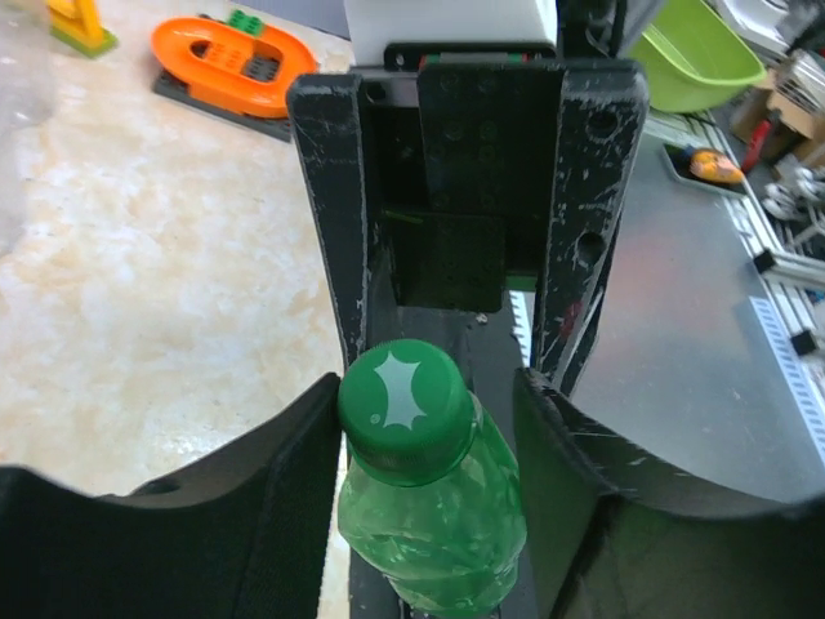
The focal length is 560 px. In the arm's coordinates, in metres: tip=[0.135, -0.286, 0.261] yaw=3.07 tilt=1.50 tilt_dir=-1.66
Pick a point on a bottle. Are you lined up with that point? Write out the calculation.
Bottle: at (431, 516)
Going straight down, the gripper lands at: (430, 381)
Gap right in the picture: about 0.007 m
Gap up in the picture: about -0.030 m
Picture right, in the arm's axes = (cos(yaw), sin(yaw)) = (cos(3.07), sin(3.07)) = (-0.997, 0.072)
Picture up, in the arm's axes = (-sin(yaw), cos(yaw)) = (-0.072, -0.997)
Move = gap right * picture right + gap up * picture up = 0.007 * (-0.997, 0.072) + (-0.030) * (-0.072, -0.997) = (-0.005, 0.030) m
New position = tip + move = (0.135, -0.286) + (-0.005, 0.030) = (0.130, -0.256) m
Length of the move = sqrt((-0.005)^2 + 0.030^2) = 0.030 m
Lined up (within 0.02 m)? 0.030 >= 0.02, so no
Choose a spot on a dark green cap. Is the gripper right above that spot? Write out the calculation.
Dark green cap: at (404, 396)
Going straight down, the gripper lands at: (430, 381)
Gap right in the picture: about -0.011 m
Gap up in the picture: about -0.013 m
Picture right, in the arm's axes = (cos(yaw), sin(yaw)) = (cos(3.07), sin(3.07)) = (-0.997, 0.072)
Picture up, in the arm's axes = (-sin(yaw), cos(yaw)) = (-0.072, -0.997)
Move = gap right * picture right + gap up * picture up = -0.011 * (-0.997, 0.072) + (-0.013) * (-0.072, -0.997) = (0.012, 0.012) m
New position = tip + move = (0.135, -0.286) + (0.012, 0.012) = (0.147, -0.274) m
Length of the move = sqrt(0.012^2 + 0.012^2) = 0.017 m
Lined up (within 0.02 m)? 0.017 < 0.02, so yes
